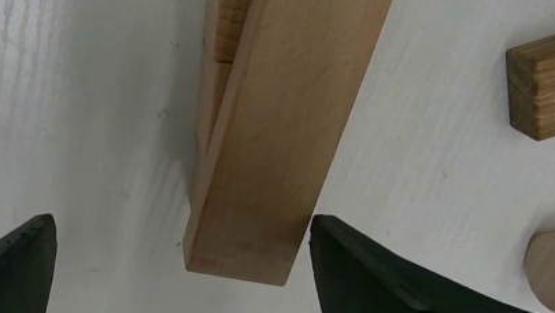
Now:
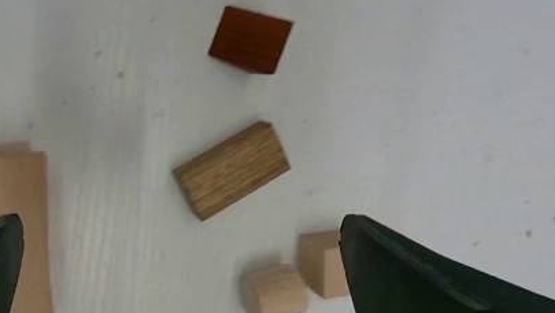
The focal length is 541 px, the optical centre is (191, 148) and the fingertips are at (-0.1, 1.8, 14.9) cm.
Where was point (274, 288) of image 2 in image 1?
out of view
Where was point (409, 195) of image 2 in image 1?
out of view
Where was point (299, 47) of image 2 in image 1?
out of view
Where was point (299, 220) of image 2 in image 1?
out of view
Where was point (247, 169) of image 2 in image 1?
out of view
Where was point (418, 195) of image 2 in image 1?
out of view
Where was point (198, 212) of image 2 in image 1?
[535, 124]
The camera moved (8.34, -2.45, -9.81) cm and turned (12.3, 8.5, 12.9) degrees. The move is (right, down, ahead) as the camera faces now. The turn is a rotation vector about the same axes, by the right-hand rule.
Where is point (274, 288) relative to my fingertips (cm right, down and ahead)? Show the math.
Same point in image 1: out of view, so can't triangulate
Depth by eye ≈ 29.7 cm
Right of the camera = (x - centre x) × depth / focal length = (274 - 191) × 29.7 / 541 = 4.6 cm
Down from the camera = (y - centre y) × depth / focal length = (288 - 148) × 29.7 / 541 = 7.7 cm
From the fingertips = (right, down, depth) - fingertips = (4.6, 7.7, 29.7) - (-0.1, 1.8, 14.9) = (4.7, 5.9, 14.8) cm
Would the fingertips close on that exact spot? no
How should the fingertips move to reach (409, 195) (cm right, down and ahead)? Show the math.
Same point in image 1: out of view, so can't triangulate
Depth by eye ≈ 34.1 cm
Right of the camera = (x - centre x) × depth / focal length = (409 - 191) × 34.1 / 541 = 13.7 cm
Down from the camera = (y - centre y) × depth / focal length = (195 - 148) × 34.1 / 541 = 3.0 cm
From the fingertips = (right, down, depth) - fingertips = (13.7, 3.0, 34.1) - (-0.1, 1.8, 14.9) = (13.8, 1.2, 19.2) cm
Would the fingertips close on that exact spot? no
